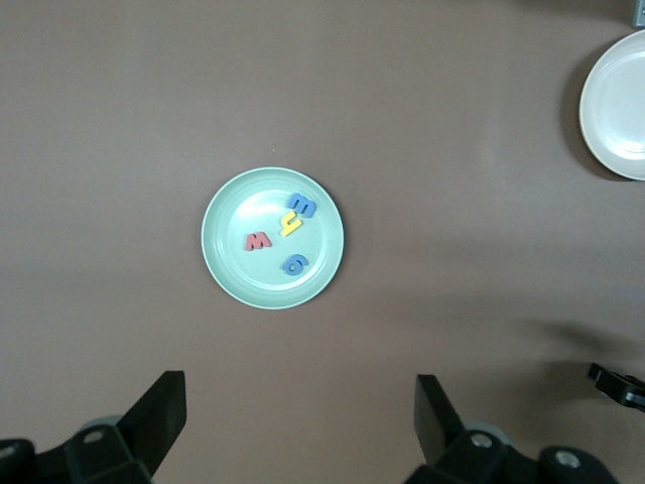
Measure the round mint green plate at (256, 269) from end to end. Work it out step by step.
Actual size ≈ 20.0 cm
Edge pixels: (272, 167), (272, 309)
Size in the image = 309 − 167 = 142 px
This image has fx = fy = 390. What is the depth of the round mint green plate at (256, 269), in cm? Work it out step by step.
Distance from the camera = focal length × actual size / size in the image = 390 × 20.0 / 142 = 54.9 cm
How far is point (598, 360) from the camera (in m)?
0.584
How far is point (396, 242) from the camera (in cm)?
57.0
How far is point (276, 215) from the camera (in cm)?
56.5
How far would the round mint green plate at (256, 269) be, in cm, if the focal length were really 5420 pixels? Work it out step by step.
Distance from the camera = focal length × actual size / size in the image = 5420 × 20.0 / 142 = 763.4 cm
